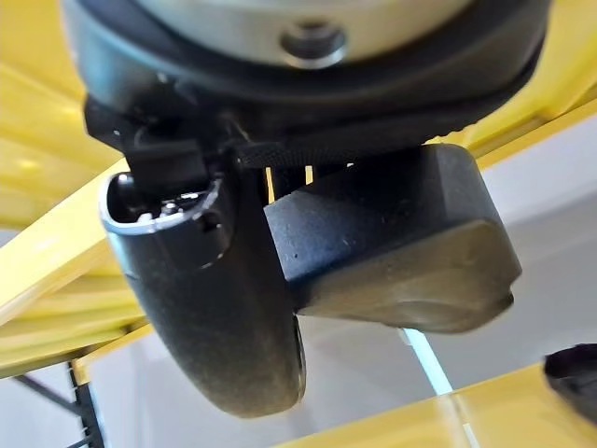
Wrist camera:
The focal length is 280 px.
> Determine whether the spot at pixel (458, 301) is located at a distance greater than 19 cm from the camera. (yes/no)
no
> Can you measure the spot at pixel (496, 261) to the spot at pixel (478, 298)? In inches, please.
0.7 in
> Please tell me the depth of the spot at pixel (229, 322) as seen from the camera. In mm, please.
66 mm
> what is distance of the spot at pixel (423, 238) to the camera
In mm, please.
73 mm
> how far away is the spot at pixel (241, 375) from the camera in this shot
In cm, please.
7.5 cm
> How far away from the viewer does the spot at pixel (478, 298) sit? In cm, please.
9.2 cm
